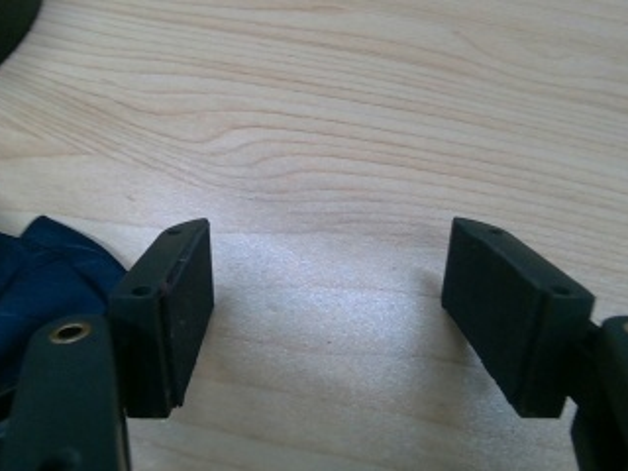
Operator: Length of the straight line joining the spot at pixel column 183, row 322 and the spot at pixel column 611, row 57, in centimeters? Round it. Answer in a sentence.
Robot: The vector from the spot at pixel column 183, row 322 to the spot at pixel column 611, row 57 has a length of 17 centimeters.
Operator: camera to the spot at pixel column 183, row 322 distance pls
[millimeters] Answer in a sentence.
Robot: In this image, the depth of the spot at pixel column 183, row 322 is roughly 73 millimeters.
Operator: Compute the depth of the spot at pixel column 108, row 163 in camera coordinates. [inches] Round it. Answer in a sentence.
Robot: The camera sees the spot at pixel column 108, row 163 at a depth of 5 inches.
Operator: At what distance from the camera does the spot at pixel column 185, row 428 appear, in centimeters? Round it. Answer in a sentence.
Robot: Seen from the camera, the spot at pixel column 185, row 428 lies at a depth of 9 centimeters.
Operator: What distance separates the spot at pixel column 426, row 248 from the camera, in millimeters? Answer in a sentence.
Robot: The spot at pixel column 426, row 248 lies at roughly 117 millimeters from the camera.
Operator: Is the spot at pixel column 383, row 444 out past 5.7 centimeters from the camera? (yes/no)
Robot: Yes.
